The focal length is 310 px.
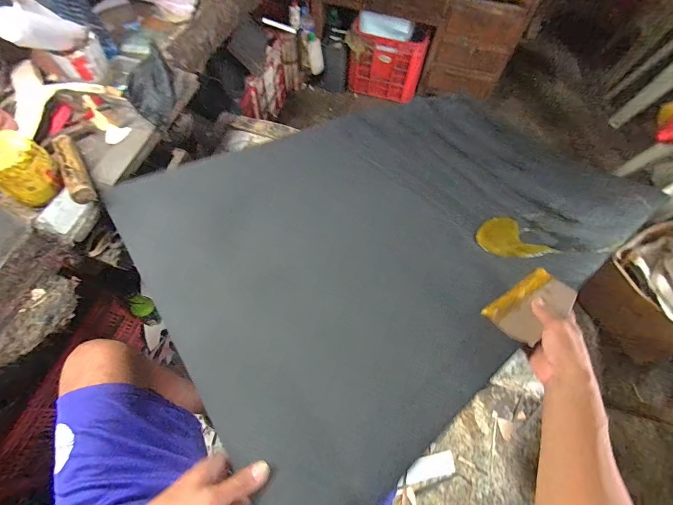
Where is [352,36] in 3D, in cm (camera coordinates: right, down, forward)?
(7.5, -103.9, 149.5)

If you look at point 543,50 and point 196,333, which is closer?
point 196,333

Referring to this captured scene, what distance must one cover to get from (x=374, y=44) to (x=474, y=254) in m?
1.268

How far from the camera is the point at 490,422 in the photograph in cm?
101.1

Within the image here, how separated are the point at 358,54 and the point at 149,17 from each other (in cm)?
98.4

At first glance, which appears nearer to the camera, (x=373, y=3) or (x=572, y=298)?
(x=572, y=298)

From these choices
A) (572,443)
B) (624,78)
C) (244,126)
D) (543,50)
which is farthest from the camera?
(543,50)

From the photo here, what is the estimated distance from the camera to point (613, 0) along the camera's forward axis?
170.3cm

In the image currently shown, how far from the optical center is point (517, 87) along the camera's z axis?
6.875ft

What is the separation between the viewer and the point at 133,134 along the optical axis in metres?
0.662

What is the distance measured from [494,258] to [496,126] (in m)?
0.602

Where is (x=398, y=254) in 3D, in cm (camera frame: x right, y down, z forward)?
(13.9, 0.5, 69.0)

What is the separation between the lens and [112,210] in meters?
0.583

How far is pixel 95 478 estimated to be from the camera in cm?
45.9

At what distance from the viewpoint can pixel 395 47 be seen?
144.7 cm

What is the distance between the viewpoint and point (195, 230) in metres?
0.685

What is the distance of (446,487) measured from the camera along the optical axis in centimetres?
92.2

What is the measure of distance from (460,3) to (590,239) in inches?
45.69

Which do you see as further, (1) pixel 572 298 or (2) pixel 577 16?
(2) pixel 577 16

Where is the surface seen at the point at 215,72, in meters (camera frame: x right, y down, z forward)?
(-0.419, -0.627, 1.083)

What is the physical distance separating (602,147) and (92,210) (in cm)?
229.7

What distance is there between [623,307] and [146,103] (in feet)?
5.233

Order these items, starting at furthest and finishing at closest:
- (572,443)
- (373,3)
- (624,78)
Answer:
(624,78)
(373,3)
(572,443)
